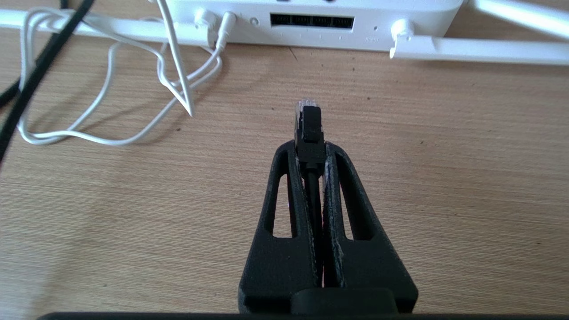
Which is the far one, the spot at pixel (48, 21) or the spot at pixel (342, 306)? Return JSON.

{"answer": "spot at pixel (48, 21)"}

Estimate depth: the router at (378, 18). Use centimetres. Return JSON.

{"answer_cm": 17.9}

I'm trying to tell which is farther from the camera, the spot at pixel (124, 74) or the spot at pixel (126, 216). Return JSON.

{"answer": "spot at pixel (124, 74)"}

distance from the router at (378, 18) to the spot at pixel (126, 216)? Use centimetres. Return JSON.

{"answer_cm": 18.7}

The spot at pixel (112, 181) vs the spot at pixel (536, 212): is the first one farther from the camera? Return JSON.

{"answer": true}

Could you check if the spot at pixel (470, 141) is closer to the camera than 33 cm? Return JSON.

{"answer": true}

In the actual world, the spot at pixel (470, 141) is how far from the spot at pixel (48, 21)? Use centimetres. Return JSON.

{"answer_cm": 27.1}

